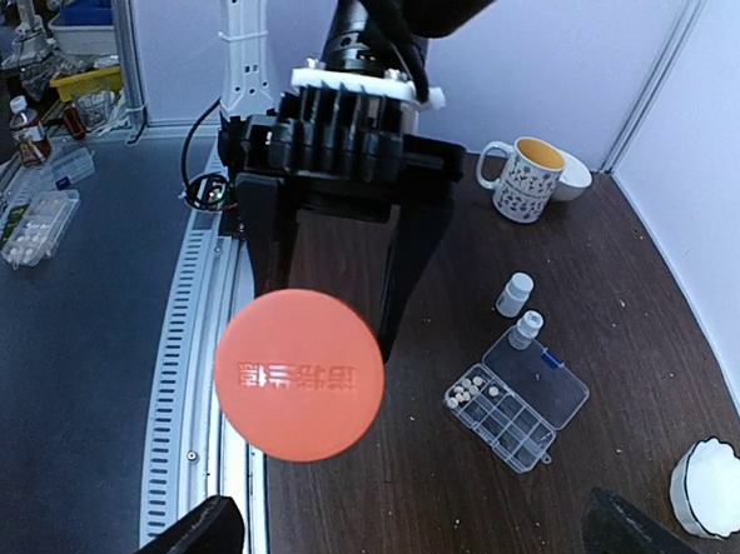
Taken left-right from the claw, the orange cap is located 3.3 cm left.
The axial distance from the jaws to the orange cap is 3.7 cm.
